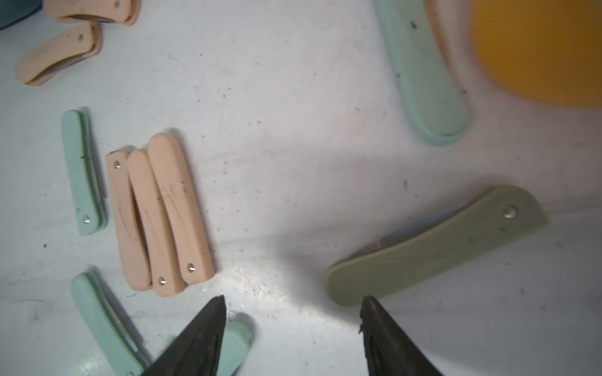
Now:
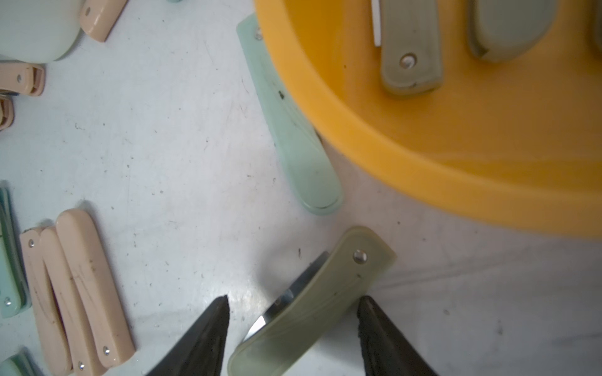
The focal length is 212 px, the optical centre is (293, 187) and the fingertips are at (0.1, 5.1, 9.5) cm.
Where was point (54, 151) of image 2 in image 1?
[143, 80]
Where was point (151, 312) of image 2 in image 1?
[236, 237]
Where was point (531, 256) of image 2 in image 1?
out of view
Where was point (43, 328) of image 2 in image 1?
[124, 245]
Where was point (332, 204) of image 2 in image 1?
[459, 131]
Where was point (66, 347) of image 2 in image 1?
[147, 263]
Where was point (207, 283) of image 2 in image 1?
[300, 211]
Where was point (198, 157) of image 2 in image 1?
[302, 90]
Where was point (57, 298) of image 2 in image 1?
[141, 217]
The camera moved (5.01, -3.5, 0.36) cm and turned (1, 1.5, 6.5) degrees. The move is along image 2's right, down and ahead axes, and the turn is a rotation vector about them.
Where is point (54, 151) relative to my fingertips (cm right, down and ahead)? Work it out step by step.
Match in image 1: (143, 80)
Lens distortion: small
Without the rotation = (143, 80) rotated by (-1, -1.5, -6.5) degrees = (125, 101)
Disparity in x = 125 - 54 = 71 px
Pixels from centre = 125 - 293 = -168 px
Depth = (focal length * move right - pixels from centre * move ahead) / disparity = (212 * 5.01 - (-168) * 0.36) / 71 = (1062.12 - (-60.48)) / 71 = 1122.6 / 71 = 15.8 cm
Right of the camera: about -18.0 cm
Down from the camera: about -2.5 cm
Offset = (right, down, depth) - fingertips = (-18.0, -2.5, 15.8) - (0.1, 5.1, 9.5) = (-18.1, -7.6, 6.3) cm
Between the fingers? no
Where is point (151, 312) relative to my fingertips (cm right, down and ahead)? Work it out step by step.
Match in image 1: (236, 237)
Lens distortion: small
Without the rotation = (236, 237) rotated by (-1, -1.5, -6.5) degrees = (236, 248)
Disparity in x = 236 - 151 = 85 px
Pixels from centre = 236 - 293 = -57 px
Depth = (focal length * move right - pixels from centre * move ahead) / disparity = (212 * 5.01 - (-57) * 0.36) / 85 = (1062.12 - (-20.52)) / 85 = 1082.64 / 85 = 12.7 cm
Right of the camera: about -8.5 cm
Down from the camera: about 7.0 cm
Offset = (right, down, depth) - fingertips = (-8.5, 7.0, 12.7) - (0.1, 5.1, 9.5) = (-8.6, 1.9, 3.2) cm
Between the fingers? no
